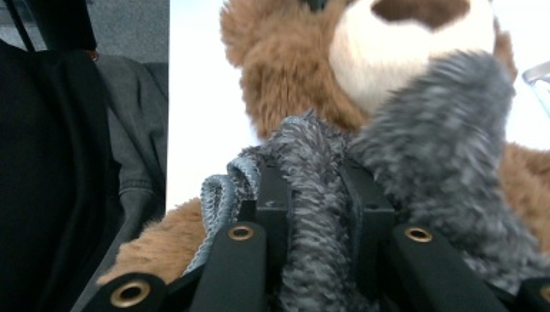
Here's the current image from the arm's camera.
The direct distance between the surface at <432, 86> and the surface at <217, 162> works out to 0.14 m.
In this image, the depth of the surface at <455, 191> is roughly 0.08 m.
In this image, the depth of the surface at <222, 88> is roughly 0.23 m.
